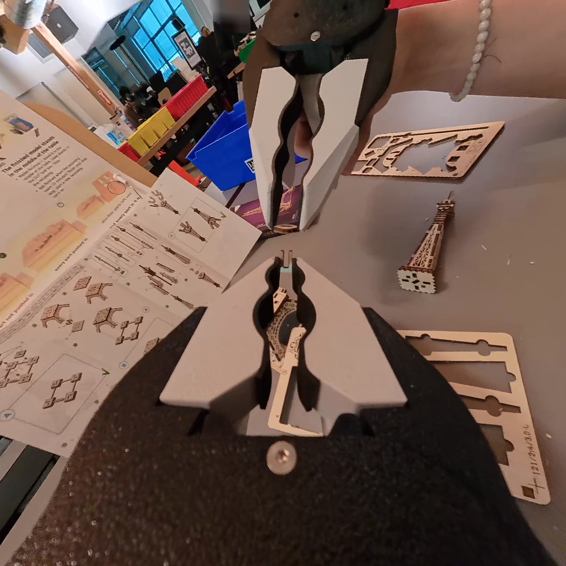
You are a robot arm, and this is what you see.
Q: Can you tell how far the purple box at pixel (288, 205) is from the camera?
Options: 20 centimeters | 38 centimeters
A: 38 centimeters
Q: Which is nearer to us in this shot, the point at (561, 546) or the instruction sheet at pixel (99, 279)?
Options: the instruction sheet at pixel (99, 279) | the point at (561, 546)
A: the point at (561, 546)
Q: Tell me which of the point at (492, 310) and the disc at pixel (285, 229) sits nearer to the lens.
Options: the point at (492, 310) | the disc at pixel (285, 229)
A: the point at (492, 310)
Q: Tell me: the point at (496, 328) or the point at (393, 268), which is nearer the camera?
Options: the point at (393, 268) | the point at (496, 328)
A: the point at (496, 328)
